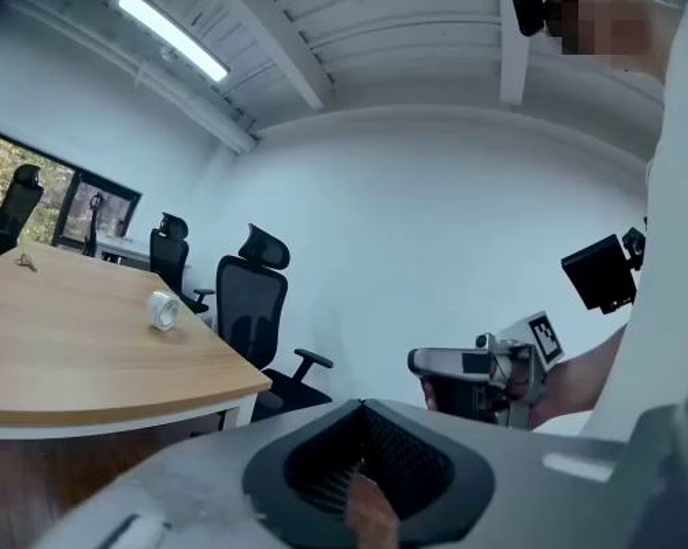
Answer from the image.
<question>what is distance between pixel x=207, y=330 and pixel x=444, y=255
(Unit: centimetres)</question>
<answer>around 119.0 centimeters</answer>
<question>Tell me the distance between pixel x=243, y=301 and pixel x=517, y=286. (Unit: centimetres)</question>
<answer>around 138.4 centimeters</answer>
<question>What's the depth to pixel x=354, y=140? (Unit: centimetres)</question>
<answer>around 163.8 centimeters</answer>
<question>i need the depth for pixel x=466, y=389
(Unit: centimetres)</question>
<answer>around 17.3 centimeters</answer>
